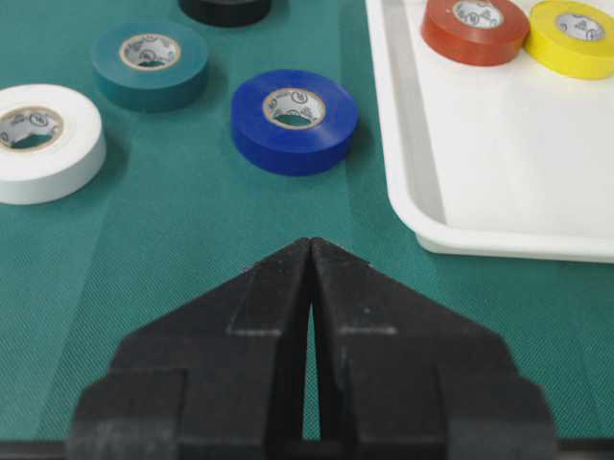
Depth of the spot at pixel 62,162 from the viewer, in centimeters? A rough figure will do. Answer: 31
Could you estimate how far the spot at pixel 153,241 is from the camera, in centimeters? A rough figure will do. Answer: 31
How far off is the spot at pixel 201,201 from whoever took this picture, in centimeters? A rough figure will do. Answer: 33
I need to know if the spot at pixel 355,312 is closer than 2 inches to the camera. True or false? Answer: false
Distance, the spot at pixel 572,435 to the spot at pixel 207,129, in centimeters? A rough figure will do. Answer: 25
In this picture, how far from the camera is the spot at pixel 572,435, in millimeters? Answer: 270
